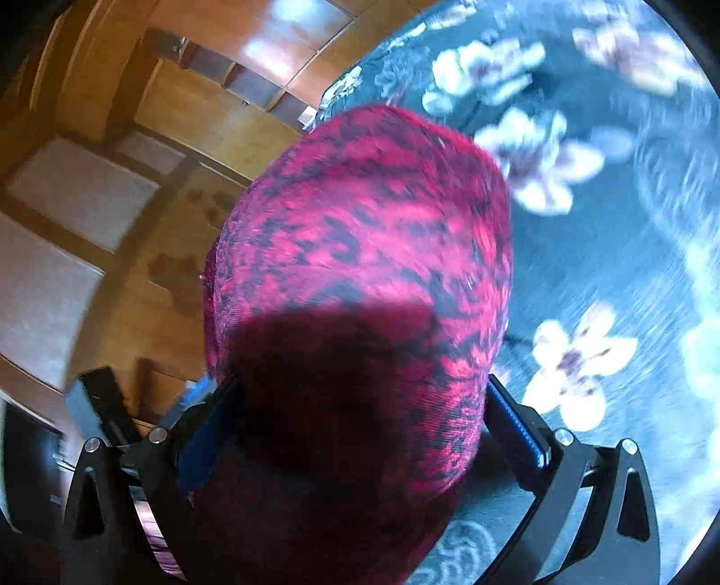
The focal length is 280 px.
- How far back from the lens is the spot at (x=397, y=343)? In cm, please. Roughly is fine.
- 8 cm.
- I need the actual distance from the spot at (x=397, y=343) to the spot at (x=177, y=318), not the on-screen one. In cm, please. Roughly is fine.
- 180 cm.
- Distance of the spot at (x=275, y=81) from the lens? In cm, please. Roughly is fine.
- 140 cm.
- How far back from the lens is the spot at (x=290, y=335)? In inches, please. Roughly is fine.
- 3 in.
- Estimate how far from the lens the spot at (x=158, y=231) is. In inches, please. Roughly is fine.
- 63 in.
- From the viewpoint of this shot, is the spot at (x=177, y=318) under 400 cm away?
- Yes.
